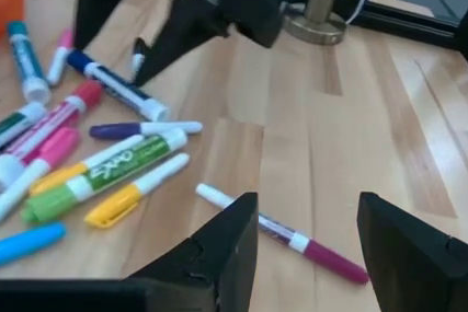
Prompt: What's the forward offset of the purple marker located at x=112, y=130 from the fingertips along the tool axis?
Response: About 0.170 m along the axis.

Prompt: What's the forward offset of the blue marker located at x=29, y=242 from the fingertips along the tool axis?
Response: About 0.074 m along the axis.

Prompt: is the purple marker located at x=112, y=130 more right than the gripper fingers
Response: no

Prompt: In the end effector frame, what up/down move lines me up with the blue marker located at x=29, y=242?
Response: 0.064 m down in the wrist view.

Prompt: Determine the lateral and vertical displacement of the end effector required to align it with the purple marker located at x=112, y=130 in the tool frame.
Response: It's 0.142 m left and 0.026 m down.

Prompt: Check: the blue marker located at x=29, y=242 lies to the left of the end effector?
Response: yes

